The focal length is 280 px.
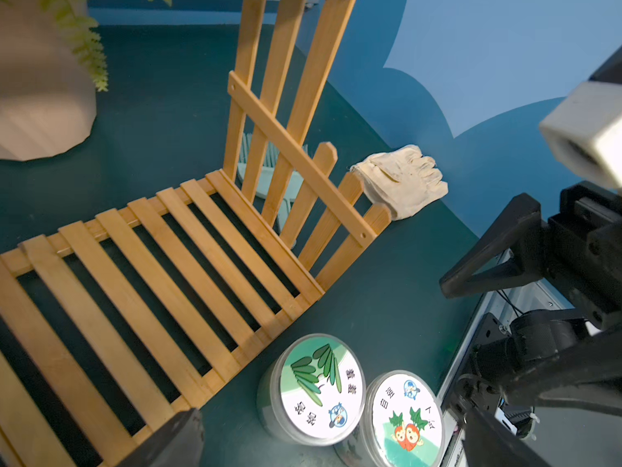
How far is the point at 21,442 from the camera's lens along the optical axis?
195mm

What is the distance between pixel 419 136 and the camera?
598 millimetres

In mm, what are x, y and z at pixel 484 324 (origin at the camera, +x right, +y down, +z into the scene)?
(284, 139, 421)

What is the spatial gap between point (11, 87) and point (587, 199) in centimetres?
43.1

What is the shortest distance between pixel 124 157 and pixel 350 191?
0.941 feet

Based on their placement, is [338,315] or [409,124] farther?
[409,124]

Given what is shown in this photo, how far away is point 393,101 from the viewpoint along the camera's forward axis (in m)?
0.600

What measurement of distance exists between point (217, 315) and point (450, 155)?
0.537m

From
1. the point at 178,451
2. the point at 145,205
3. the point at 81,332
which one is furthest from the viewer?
the point at 145,205

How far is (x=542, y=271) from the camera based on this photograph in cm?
17.7

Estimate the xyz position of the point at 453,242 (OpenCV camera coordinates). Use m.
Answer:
(0.276, 0.018, 0.515)

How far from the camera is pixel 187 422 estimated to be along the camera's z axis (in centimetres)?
8.4

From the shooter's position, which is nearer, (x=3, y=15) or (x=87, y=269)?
(x=3, y=15)

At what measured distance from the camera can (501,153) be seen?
1.696 feet

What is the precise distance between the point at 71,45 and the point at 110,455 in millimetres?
289

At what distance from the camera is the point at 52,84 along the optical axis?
279mm

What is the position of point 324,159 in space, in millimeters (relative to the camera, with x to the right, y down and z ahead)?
(13, -61, 256)

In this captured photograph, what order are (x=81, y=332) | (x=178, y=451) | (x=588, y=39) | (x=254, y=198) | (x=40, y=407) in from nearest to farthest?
(x=178, y=451) < (x=40, y=407) < (x=81, y=332) < (x=254, y=198) < (x=588, y=39)

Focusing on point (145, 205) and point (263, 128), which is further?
point (145, 205)

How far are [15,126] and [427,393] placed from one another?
1.443 feet

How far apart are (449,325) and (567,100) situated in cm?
36.9

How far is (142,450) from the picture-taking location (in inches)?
2.88

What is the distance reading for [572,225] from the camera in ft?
0.521
